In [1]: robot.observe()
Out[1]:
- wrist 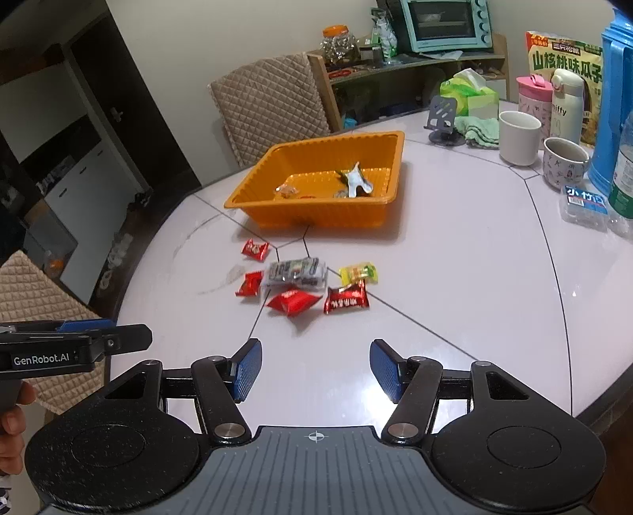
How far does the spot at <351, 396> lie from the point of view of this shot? about 28.3 cm
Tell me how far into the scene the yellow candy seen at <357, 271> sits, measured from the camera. about 36.8 cm
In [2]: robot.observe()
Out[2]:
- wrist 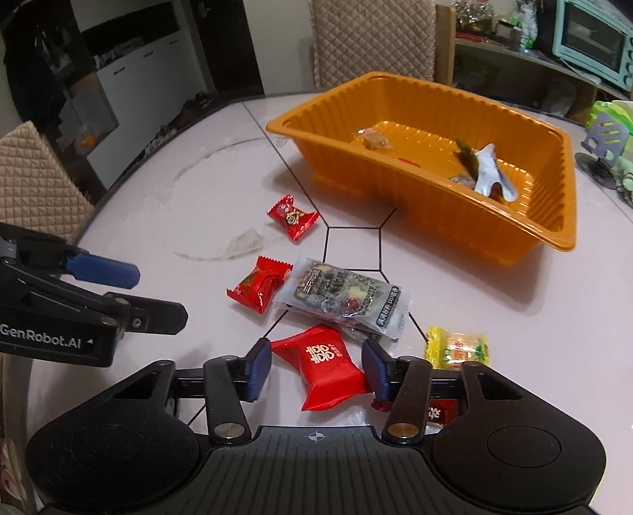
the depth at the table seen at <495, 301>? about 19.7 cm
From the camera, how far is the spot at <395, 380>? about 9.6 cm
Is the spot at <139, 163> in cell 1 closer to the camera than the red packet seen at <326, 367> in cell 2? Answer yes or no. no
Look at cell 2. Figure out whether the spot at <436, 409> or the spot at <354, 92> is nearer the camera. the spot at <436, 409>
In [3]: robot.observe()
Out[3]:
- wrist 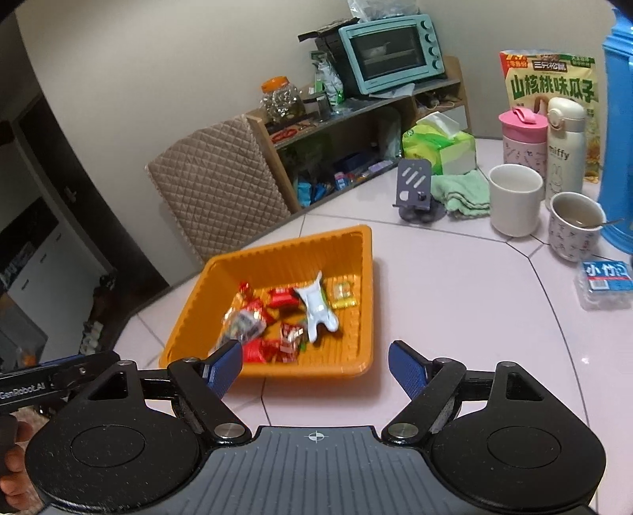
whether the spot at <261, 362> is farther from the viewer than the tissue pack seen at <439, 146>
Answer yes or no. no
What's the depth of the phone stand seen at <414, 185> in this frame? about 44.2 cm
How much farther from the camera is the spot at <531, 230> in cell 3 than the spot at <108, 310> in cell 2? 24.1 cm
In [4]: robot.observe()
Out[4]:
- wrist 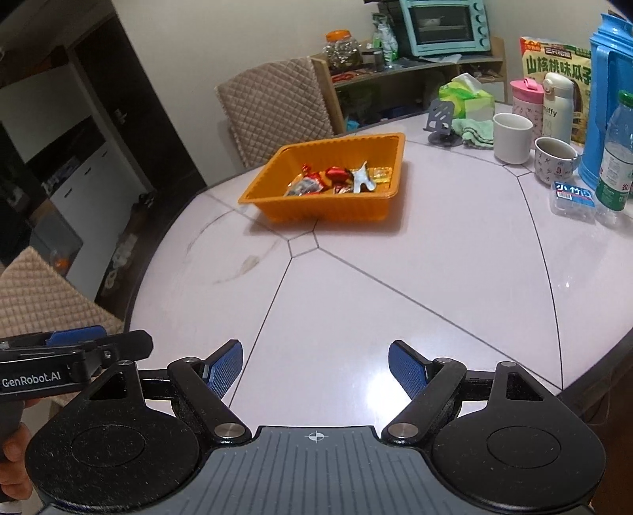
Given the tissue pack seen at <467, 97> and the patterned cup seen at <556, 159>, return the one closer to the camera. the patterned cup
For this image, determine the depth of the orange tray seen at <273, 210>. about 51.8 cm
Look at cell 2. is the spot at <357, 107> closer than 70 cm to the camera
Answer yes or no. yes
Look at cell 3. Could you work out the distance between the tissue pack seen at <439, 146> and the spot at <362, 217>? about 20.2 cm
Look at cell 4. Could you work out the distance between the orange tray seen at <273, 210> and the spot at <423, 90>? about 130.3 cm
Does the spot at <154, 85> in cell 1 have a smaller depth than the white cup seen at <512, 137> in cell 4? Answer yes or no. no
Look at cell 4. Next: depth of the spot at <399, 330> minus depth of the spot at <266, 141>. about -89.7 cm
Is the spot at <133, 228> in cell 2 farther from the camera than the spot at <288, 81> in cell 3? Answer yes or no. no
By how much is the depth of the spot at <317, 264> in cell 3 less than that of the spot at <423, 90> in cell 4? 83.0 cm
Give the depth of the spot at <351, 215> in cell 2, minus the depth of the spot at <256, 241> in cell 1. -22.6 cm
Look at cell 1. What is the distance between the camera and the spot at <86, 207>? about 193.8 cm
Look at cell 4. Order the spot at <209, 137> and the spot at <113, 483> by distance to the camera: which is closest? the spot at <113, 483>
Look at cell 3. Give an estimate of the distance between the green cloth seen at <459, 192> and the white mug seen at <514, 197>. about 11.5 cm
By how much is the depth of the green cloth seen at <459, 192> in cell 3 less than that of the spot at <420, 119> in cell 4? 27.1 cm
